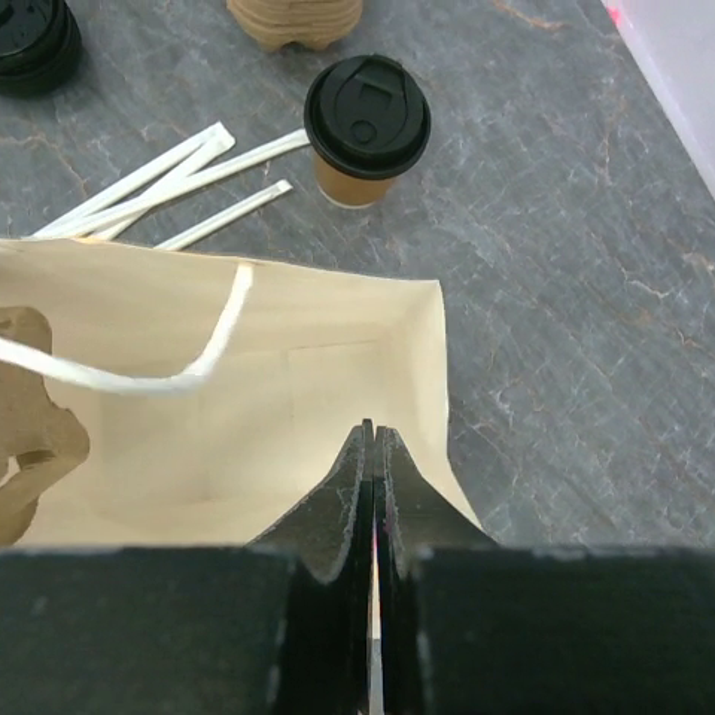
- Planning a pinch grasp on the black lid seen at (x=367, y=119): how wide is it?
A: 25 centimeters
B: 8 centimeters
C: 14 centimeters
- B
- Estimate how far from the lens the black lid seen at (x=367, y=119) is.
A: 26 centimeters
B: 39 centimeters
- B
